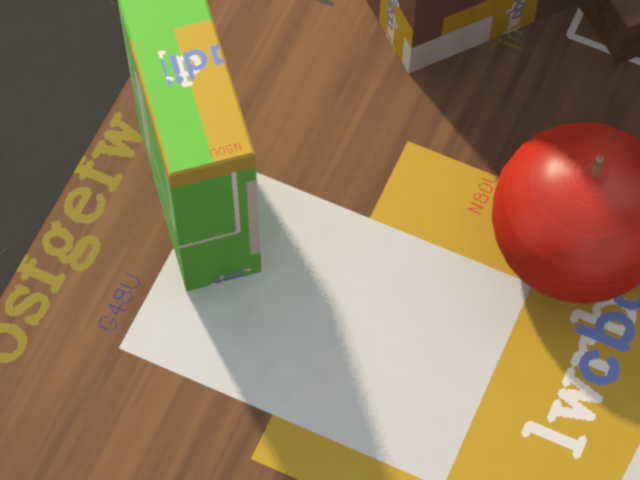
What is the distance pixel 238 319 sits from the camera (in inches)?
24.70

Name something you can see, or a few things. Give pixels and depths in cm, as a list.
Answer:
- box (194,138): 55.8 cm

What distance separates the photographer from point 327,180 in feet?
2.140

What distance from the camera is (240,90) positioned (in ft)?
2.195

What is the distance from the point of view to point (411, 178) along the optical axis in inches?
25.70

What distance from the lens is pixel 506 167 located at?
611mm

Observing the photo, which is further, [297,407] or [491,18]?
[491,18]

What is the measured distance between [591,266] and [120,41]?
38.66 inches

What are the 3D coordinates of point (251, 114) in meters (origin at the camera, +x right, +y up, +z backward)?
(-0.026, 0.047, -0.664)

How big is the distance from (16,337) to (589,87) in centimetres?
23.4

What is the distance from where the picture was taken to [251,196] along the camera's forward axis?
0.581 m

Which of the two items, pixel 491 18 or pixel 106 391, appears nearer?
pixel 106 391

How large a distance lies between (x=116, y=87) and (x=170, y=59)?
0.938 meters

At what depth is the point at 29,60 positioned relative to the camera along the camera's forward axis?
150.9 cm

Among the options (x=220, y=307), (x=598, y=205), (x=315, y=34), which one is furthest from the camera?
(x=315, y=34)

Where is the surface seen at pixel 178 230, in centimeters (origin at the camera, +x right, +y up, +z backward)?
(-4.7, 0.3, -58.7)

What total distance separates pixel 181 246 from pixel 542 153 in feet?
0.414

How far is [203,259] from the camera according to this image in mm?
612
